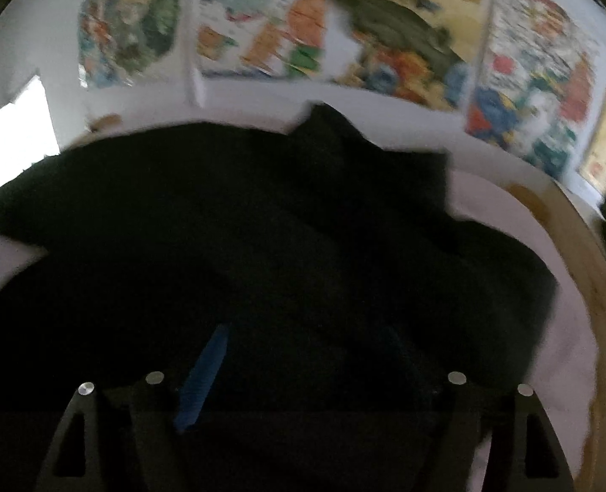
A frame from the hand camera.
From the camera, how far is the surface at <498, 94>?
29.7 centimeters

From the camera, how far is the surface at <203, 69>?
43.9 centimeters

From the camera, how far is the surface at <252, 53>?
39.3 centimeters

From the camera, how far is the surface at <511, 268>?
18.3 centimeters

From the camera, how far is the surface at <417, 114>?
39.1 centimeters

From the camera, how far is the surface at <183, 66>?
44.2 centimeters

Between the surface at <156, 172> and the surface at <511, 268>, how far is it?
39.9 centimeters

